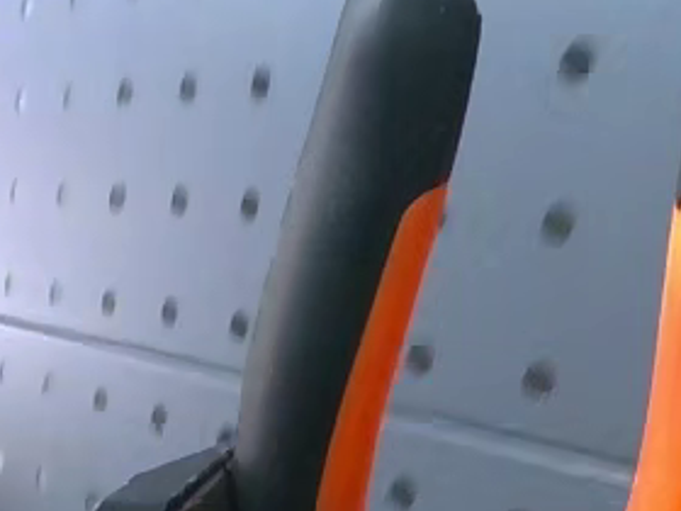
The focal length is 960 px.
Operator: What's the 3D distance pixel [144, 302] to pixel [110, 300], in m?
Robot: 0.015 metres
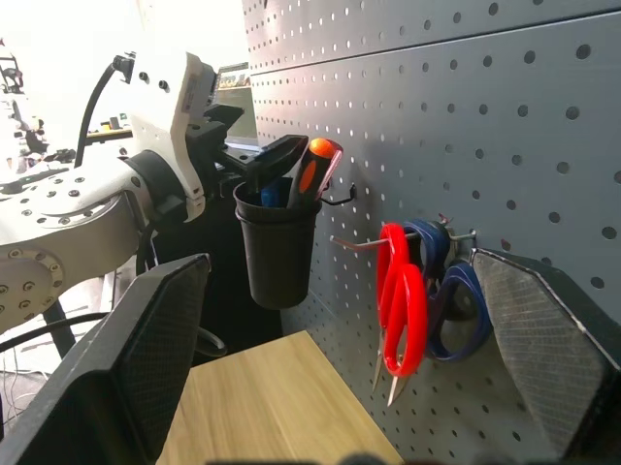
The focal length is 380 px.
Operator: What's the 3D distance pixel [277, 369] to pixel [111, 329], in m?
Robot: 0.503 metres
